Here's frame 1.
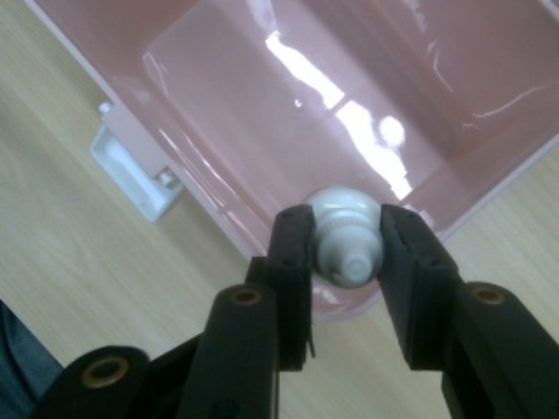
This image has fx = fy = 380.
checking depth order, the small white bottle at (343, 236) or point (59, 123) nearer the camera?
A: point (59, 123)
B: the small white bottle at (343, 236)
B
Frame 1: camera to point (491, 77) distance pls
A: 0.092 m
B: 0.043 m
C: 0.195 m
C
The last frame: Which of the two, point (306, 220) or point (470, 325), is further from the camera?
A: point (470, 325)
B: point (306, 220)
B
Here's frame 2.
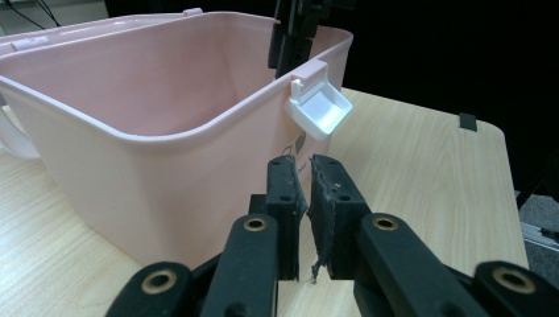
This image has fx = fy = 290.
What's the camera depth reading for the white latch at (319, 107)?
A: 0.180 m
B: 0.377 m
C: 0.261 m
A
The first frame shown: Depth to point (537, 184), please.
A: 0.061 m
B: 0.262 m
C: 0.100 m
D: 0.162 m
B
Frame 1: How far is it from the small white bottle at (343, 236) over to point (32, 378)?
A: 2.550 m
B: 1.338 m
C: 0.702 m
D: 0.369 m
D
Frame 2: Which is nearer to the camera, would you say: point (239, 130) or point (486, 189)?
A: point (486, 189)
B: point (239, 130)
B
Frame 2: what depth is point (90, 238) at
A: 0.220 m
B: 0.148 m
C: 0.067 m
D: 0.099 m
A
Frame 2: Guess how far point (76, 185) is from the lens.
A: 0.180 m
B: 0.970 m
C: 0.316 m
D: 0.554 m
A
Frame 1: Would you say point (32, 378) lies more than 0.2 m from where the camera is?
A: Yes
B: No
A
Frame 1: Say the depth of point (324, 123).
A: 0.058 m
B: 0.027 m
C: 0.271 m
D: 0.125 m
C
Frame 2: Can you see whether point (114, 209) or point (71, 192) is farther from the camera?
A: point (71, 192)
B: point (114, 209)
A
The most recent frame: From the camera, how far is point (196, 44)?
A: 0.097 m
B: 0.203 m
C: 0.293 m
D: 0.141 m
C
